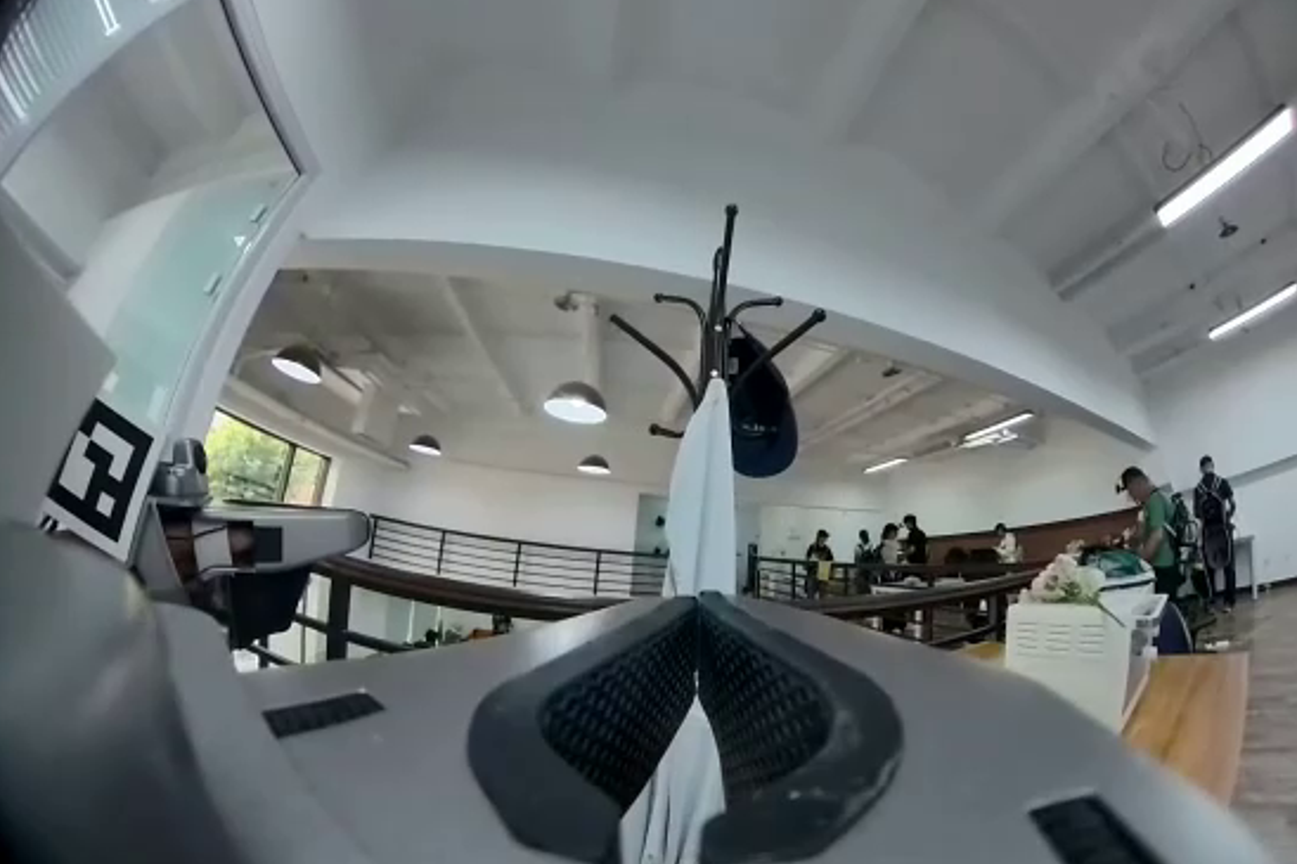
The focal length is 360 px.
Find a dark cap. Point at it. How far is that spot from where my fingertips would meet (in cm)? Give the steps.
Where the fingertips would meet: at (677, 586), depth: about 10.7 cm
Dark cap: at (763, 413), depth: about 65.6 cm
Forward = object depth - fingertip depth = 65.6 - 10.7 = 54.9 cm
Right of the fingertips: about 12.4 cm
Down from the fingertips: about -6.2 cm
Total distance = sqrt(forward^2 + right^2 + down^2) = sqrt(54.9^2 + 12.4^2 + (-6.2)^2) = 56.6 cm
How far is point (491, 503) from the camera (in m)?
5.54
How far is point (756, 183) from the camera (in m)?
1.68
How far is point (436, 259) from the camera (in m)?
1.17
